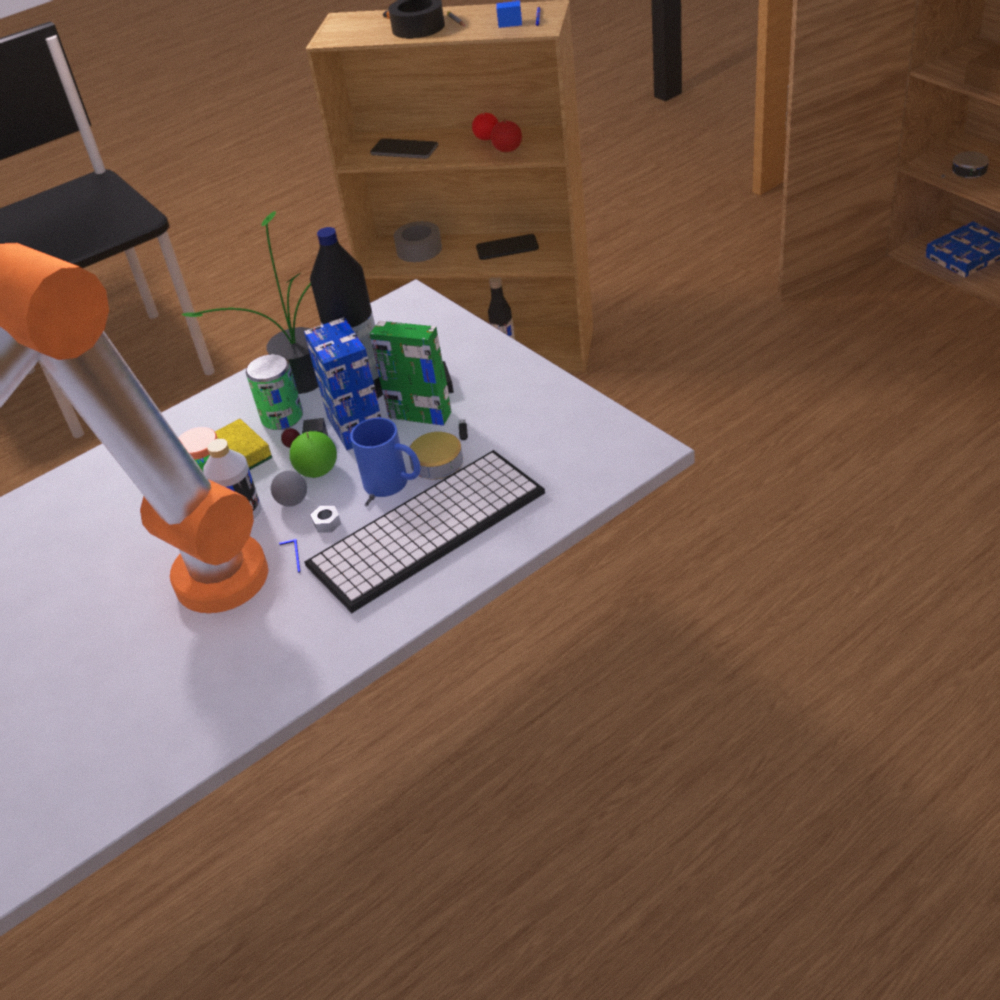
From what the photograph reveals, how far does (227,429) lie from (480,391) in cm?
43.1

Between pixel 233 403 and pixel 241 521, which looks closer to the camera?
pixel 241 521

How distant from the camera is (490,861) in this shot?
6.769 ft

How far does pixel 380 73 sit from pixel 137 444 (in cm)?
158.3

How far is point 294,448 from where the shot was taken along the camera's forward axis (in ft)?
6.223

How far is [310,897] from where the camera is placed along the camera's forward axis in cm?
205.2

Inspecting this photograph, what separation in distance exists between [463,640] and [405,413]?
61.8 cm

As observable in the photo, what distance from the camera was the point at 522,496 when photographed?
5.985 feet

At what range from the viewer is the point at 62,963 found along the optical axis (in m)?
2.014

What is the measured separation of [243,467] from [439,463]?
301 mm

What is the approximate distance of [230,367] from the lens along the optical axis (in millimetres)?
3248

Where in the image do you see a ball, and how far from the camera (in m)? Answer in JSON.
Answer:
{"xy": [289, 437], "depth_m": 1.973}

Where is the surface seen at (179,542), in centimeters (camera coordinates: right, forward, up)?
(-44.3, 165.3, -5.9)

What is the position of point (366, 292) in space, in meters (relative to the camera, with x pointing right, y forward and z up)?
(-0.218, 1.956, 0.339)

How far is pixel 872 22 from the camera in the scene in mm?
2788

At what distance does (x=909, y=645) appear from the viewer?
230.1 centimetres

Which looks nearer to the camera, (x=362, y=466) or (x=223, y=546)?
(x=223, y=546)

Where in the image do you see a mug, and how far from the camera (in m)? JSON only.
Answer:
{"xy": [381, 457], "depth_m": 1.827}

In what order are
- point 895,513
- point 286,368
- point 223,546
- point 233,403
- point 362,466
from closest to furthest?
point 223,546
point 362,466
point 286,368
point 233,403
point 895,513
